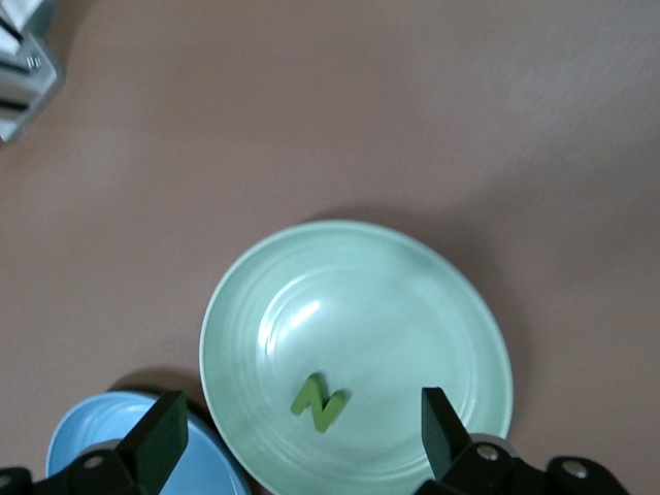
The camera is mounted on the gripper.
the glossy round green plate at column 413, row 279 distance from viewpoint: 0.243 metres.
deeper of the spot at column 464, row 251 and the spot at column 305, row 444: The spot at column 305, row 444.
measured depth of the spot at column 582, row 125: 0.215 metres.
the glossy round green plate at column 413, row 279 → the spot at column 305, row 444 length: 0.144 metres.
